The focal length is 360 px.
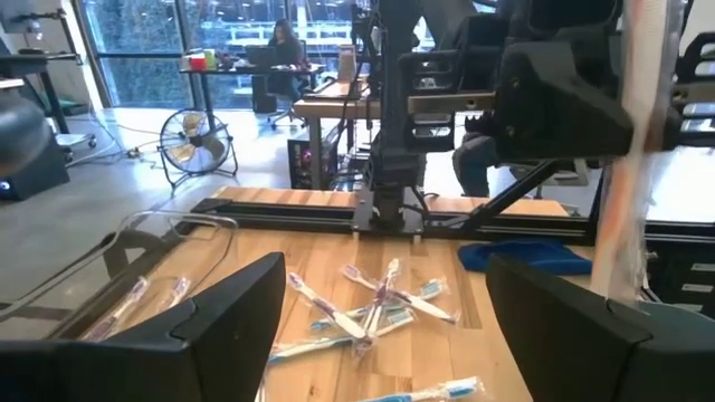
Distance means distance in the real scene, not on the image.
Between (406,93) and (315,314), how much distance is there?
1.134 ft

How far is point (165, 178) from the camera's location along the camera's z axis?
3432 mm

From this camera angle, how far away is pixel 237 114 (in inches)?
199.00

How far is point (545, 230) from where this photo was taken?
0.631 metres

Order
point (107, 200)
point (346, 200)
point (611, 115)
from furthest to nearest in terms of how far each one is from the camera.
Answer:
point (107, 200) → point (346, 200) → point (611, 115)

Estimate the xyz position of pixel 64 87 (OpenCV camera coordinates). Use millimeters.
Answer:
(-3689, -1457, 4458)

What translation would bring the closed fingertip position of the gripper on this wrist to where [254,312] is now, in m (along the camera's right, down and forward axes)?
(-0.033, 0.005, -0.030)

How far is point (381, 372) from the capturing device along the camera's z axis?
1.275 ft

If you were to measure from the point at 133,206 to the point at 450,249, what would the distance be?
3.007 m

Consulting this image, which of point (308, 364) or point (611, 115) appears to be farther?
point (308, 364)

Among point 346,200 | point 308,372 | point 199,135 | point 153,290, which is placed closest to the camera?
point 308,372

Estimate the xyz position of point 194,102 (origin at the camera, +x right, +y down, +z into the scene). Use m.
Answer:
(-2.181, -1.352, 4.759)

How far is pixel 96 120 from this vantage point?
4.674m

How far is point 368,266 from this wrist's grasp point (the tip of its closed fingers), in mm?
468

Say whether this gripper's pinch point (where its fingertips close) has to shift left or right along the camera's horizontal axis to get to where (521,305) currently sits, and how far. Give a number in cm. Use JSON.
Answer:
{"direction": "right", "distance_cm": 2.9}

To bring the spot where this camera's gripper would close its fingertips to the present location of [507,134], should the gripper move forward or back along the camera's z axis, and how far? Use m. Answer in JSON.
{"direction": "forward", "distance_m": 0.077}

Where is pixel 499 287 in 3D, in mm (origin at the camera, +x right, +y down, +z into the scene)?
(38, 23, 98)

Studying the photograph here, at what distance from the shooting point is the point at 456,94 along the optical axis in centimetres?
20.3

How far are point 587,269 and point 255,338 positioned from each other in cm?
58.8

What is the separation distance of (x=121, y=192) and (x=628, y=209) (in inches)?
146.56

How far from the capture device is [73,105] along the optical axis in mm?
4588

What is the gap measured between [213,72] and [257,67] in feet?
1.902

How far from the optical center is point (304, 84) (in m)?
3.822

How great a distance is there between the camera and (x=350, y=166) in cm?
291.8

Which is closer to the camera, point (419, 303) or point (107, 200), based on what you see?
point (419, 303)

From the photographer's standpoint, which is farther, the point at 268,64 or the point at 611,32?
the point at 268,64

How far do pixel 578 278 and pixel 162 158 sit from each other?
11.724 feet
